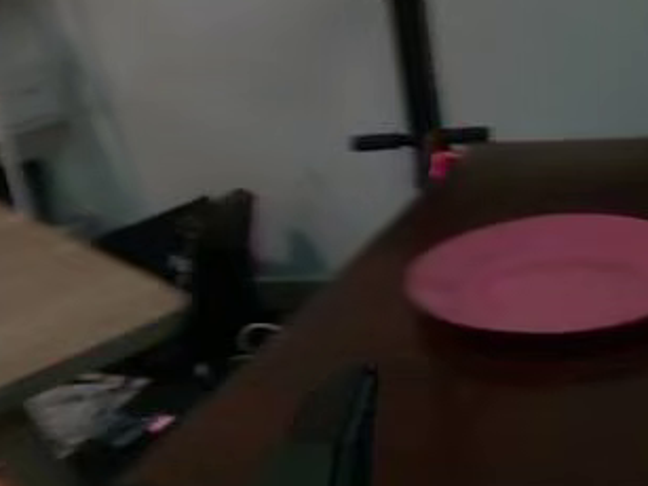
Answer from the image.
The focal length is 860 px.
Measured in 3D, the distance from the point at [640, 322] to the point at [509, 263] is 13 centimeters.
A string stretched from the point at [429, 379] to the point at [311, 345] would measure 10 centimeters.
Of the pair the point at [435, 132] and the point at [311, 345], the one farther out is the point at [435, 132].
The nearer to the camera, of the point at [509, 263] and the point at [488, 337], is the point at [488, 337].
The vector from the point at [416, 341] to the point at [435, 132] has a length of 94 centimeters.
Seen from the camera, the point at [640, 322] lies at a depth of 47 centimeters.
